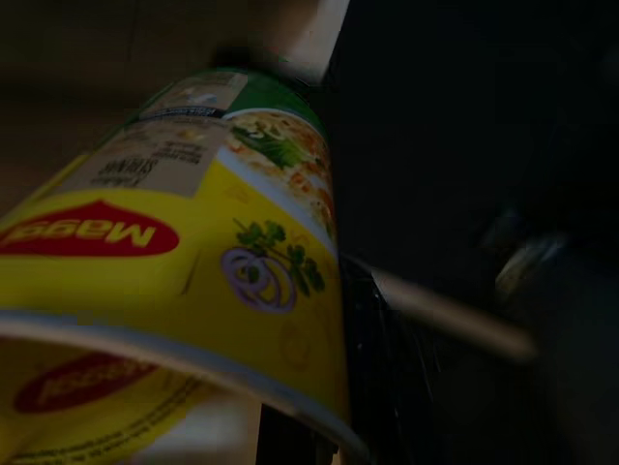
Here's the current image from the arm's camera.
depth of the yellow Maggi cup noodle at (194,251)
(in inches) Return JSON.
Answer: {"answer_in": 2.3}
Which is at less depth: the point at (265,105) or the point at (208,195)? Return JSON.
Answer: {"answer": "point at (208,195)"}
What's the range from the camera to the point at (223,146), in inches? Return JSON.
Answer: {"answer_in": 2.9}
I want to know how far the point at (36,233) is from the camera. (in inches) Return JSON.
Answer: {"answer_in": 2.5}
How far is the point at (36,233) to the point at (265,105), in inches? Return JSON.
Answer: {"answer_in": 2.3}
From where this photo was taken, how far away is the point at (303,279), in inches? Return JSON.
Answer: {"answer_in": 2.5}
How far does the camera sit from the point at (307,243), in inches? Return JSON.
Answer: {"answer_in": 2.7}
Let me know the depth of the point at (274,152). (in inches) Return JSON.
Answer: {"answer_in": 3.2}
